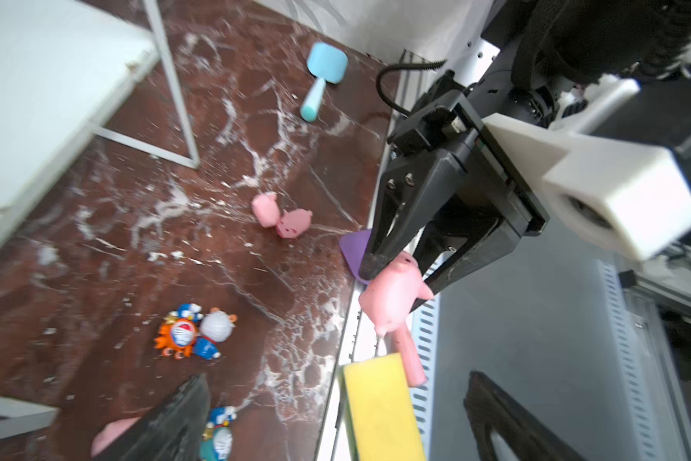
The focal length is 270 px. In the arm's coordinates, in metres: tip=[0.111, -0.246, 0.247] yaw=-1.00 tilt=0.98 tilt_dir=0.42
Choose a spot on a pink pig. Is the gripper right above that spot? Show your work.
Pink pig: at (293, 224)
Spot straight below the gripper: (289, 391)
Gap right in the image ≈ -0.011 m
Gap up in the image ≈ 0.181 m
Image right, in the arm's axes = (cos(yaw), sin(yaw)) = (cos(-1.00), sin(-1.00)) = (0.540, -0.841)
Image up, in the arm's axes = (-sin(yaw), cos(yaw)) = (0.841, 0.540)
Move = gap right × image right + gap up × image up = -0.011 × (0.540, -0.841) + 0.181 × (0.841, 0.540) = (0.146, 0.107) m
Target = tip + move = (0.111, -0.246) + (0.146, 0.107) = (0.257, -0.139) m
Length of the move = √(0.146² + 0.107²) = 0.181 m
Lined up (within 0.02 m)? 0.181 ≥ 0.02, so no
